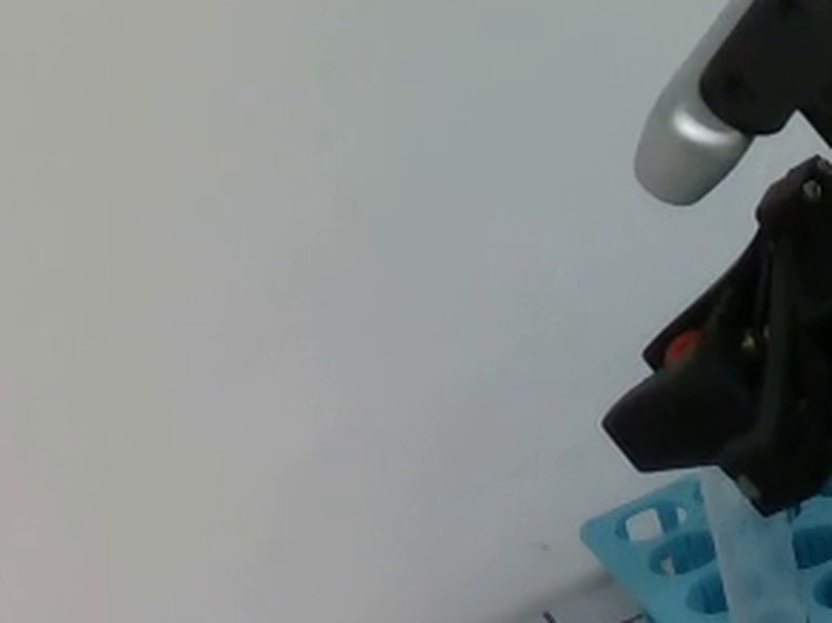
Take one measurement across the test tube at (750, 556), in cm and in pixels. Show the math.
Actual size ≈ 2.5 cm
Opposite edges: (718, 564), (793, 547)
Apparent size = sqrt((793 - 718)^2 + (564 - 547)^2) = 77 px
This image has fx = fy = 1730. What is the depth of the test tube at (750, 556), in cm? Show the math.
Depth = focal length * actual size / apparent size = 1730 * 2.5 / 77 = 56.2 cm
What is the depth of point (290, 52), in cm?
62.2
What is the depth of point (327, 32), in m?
0.626
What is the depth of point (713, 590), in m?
0.592
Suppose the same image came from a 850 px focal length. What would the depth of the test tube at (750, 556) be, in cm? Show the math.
Depth = focal length * actual size / apparent size = 850 * 2.5 / 77 = 27.6 cm
